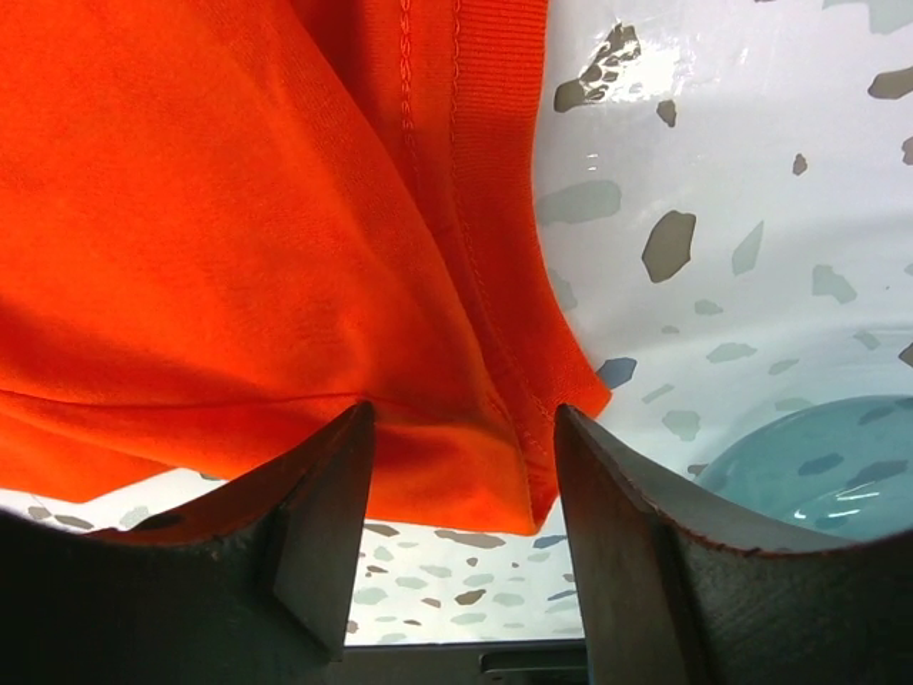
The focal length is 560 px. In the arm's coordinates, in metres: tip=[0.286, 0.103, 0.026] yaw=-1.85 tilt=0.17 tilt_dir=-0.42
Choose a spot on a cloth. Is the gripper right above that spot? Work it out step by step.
Cloth: at (267, 199)
Spot straight below the gripper: (462, 412)
Offset right in the image ~ -0.038 m
Offset up in the image ~ 0.061 m
Image right, in the arm's axes = (cos(yaw), sin(yaw)) = (cos(-1.85), sin(-1.85)) = (-0.276, -0.961)
Image up, in the arm's axes = (-sin(yaw), cos(yaw)) = (0.961, -0.276)
Move = offset right * image right + offset up * image up = -0.038 * (-0.276, -0.961) + 0.061 * (0.961, -0.276) = (0.069, 0.020) m
New position = tip + move = (0.286, 0.103) + (0.069, 0.020) = (0.355, 0.123) m
Length of the move = sqrt(0.069**2 + 0.020**2) = 0.072 m
Lined up (within 0.02 m)? 0.072 >= 0.02, so no
